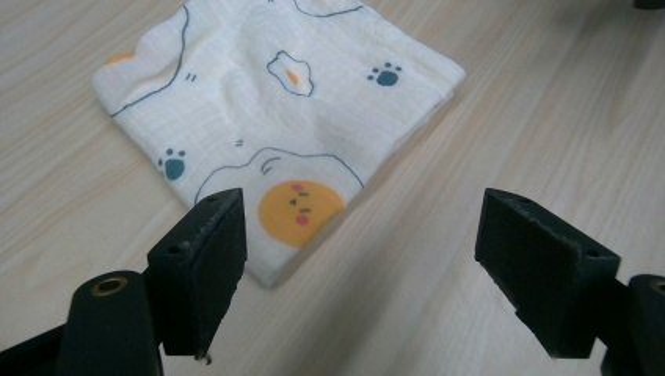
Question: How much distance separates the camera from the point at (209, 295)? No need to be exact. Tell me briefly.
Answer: 7 cm.

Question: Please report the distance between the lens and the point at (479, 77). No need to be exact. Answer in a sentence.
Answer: The camera is 20 cm from the point at (479, 77).

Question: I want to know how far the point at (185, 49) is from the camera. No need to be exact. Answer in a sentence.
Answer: The camera is 18 cm from the point at (185, 49).

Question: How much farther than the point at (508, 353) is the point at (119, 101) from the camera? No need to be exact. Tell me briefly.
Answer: by 3 cm

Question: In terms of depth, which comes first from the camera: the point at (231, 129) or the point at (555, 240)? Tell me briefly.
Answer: Going with the point at (555, 240).

